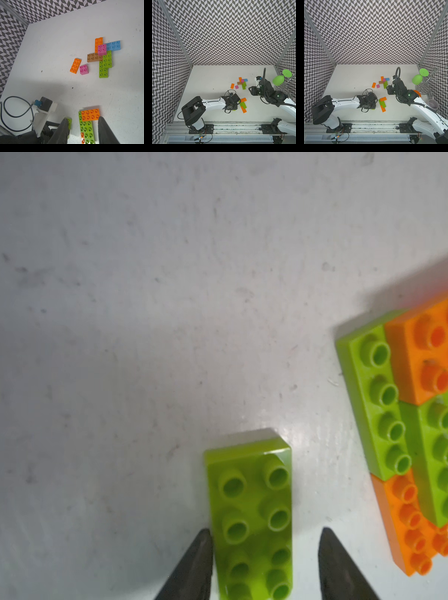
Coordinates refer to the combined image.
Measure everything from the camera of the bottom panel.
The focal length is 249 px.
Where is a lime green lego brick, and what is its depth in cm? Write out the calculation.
Location: (248, 501)
Opposite edges: (211, 524), (291, 517)
Size in pixels = sqrt((291 - 211)^2 + (524 - 517)^2) = 80 px
Actual size: about 2.8 cm
Distance = focal length * actual size / size in pixels = 249 * 2.8 / 80 = 8.7 cm
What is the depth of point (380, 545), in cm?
13.2
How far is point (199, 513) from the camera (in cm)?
9.5
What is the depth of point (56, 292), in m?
0.068
